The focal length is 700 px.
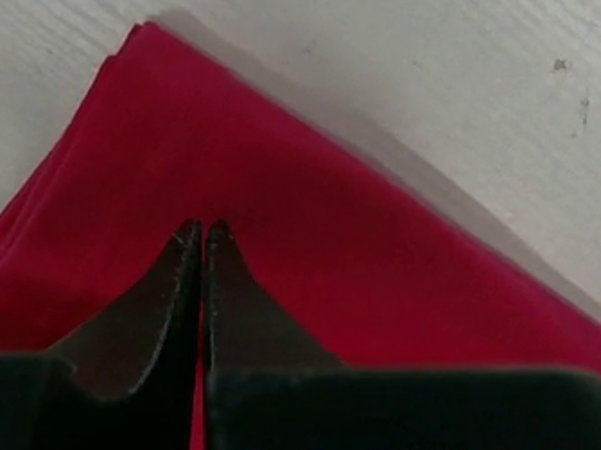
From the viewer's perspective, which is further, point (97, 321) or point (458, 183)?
point (458, 183)

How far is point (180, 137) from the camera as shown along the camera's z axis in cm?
16.5

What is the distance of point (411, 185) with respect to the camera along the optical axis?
16.9 centimetres

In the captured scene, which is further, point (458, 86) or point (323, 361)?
point (458, 86)

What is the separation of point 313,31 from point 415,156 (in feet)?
0.125

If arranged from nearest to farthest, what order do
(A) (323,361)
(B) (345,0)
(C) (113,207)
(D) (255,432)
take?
(D) (255,432)
(A) (323,361)
(B) (345,0)
(C) (113,207)

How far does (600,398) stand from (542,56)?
0.433 feet

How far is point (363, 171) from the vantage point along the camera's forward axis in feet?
0.543

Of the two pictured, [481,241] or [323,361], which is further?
[481,241]

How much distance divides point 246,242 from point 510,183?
64 mm

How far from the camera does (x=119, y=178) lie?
0.556ft

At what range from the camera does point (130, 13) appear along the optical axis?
0.154 m

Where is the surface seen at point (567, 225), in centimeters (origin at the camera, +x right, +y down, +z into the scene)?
(6.3, 0.0, 17.1)

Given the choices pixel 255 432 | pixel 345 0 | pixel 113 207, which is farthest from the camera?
pixel 113 207

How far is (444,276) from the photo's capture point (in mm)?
176

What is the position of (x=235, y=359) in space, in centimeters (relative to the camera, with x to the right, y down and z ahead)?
(-0.8, 1.5, 8.1)

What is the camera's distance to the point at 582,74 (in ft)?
0.512

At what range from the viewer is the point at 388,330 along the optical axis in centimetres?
18.3

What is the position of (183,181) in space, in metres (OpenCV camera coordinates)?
(-0.029, -0.011, 0.169)

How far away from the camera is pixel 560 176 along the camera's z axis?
0.166 m

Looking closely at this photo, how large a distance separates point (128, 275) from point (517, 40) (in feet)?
0.356

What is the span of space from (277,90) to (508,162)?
0.056m

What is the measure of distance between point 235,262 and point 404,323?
0.245 ft
